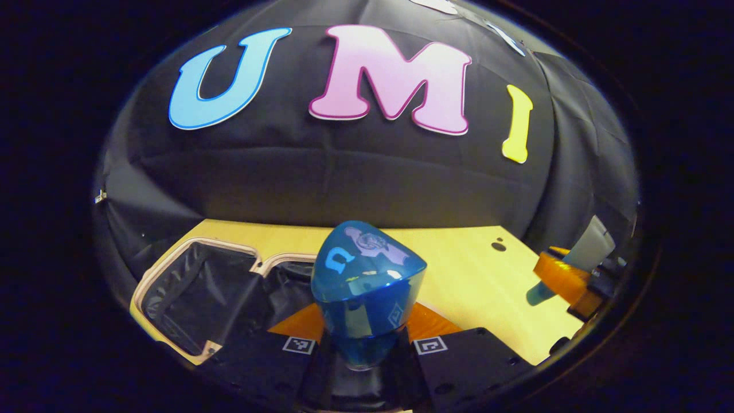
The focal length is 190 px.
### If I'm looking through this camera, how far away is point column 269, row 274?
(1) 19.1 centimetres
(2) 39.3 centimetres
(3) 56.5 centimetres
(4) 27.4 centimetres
4

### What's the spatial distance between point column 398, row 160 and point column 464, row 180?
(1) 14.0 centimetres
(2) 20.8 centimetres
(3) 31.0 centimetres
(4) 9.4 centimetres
2

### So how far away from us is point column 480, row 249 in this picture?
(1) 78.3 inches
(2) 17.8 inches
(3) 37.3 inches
2

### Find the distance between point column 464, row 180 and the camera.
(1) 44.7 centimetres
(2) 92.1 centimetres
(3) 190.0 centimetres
1

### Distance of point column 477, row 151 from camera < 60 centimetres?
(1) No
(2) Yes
2

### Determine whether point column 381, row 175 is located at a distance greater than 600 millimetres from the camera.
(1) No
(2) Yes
1

